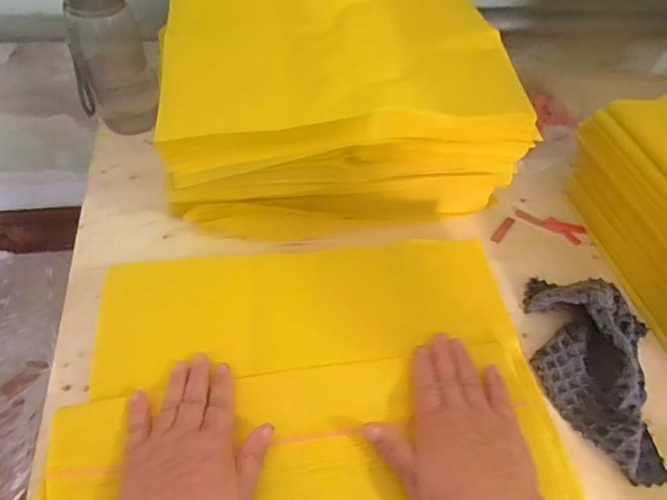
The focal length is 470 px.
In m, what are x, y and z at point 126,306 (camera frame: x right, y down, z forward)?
(-0.176, 0.048, 0.391)

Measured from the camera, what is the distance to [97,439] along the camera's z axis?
1.071 feet

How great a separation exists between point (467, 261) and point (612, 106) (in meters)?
0.226

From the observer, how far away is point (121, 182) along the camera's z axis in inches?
21.70

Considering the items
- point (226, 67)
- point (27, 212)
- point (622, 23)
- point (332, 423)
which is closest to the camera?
point (332, 423)

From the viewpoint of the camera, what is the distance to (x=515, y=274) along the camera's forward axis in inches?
20.18

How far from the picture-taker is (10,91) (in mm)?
727

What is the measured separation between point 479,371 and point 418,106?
0.243 metres

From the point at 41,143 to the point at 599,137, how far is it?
32.99 inches

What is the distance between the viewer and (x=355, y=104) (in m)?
0.449

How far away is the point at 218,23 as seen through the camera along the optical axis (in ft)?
1.691

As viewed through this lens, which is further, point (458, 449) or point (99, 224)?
point (99, 224)

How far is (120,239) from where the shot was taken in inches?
19.79

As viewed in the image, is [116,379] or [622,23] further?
[622,23]

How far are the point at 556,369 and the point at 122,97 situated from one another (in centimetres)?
57.9

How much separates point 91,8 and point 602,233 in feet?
2.001

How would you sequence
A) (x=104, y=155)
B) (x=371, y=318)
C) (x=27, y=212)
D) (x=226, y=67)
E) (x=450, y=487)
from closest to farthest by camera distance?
(x=450, y=487)
(x=371, y=318)
(x=226, y=67)
(x=104, y=155)
(x=27, y=212)

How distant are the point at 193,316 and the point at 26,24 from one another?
21.43 inches

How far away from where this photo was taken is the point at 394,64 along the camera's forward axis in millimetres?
476

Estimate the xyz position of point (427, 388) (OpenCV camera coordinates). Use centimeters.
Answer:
(7.2, 10.7, 35.9)

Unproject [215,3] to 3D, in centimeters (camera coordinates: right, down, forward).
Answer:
(-13.3, -27.4, 53.7)

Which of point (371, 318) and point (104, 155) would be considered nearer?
point (371, 318)

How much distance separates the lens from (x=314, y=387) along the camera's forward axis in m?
0.378
